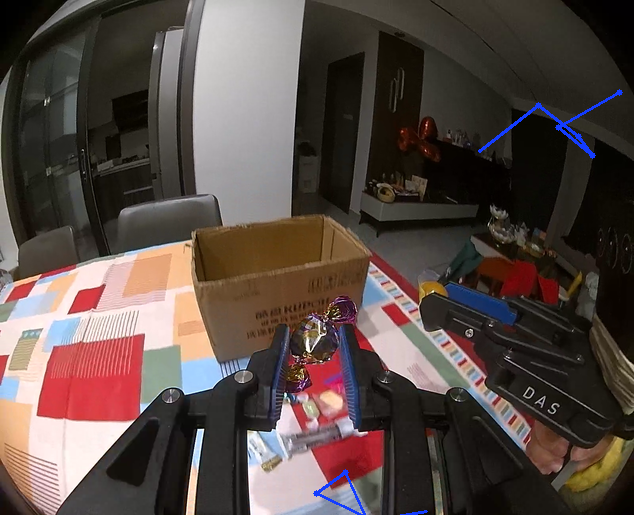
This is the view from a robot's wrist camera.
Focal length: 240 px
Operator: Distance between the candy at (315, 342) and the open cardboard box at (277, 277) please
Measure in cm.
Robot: It comes to 16.8 centimetres.
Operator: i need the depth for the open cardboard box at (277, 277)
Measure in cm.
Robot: I'd say 27.7 centimetres.
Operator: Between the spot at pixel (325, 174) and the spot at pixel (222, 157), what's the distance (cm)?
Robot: 239.9 centimetres
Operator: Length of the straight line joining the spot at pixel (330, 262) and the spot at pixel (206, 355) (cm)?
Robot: Best guess: 23.7 centimetres.
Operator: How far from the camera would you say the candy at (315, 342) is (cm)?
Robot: Looks like 11.6 centimetres.
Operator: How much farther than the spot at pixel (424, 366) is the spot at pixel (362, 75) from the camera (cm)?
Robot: It's 173.1 centimetres farther away.
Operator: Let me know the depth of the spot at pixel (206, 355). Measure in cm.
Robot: It's about 33.4 centimetres away.
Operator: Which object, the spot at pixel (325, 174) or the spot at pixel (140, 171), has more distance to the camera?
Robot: the spot at pixel (325, 174)
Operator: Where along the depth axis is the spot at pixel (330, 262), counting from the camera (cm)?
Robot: The camera is 29.9 centimetres from the spot at pixel (330, 262).
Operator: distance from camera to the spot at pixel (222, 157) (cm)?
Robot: That's 120.1 centimetres.
